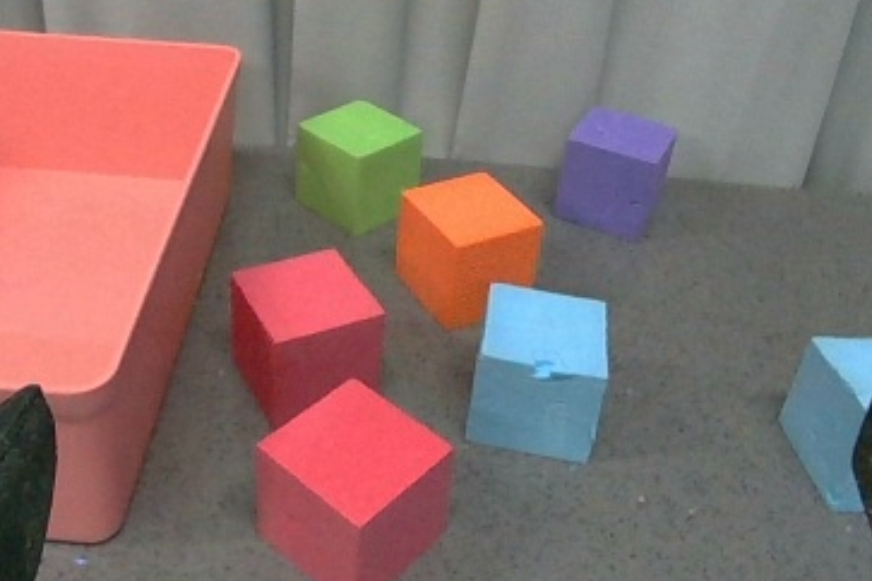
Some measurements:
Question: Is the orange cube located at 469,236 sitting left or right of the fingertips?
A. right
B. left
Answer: A.

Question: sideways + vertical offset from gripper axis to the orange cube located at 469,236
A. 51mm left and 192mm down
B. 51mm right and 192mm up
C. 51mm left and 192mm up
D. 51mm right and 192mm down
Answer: D.

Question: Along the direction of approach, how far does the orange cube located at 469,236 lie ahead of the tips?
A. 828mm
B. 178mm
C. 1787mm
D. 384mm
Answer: D.

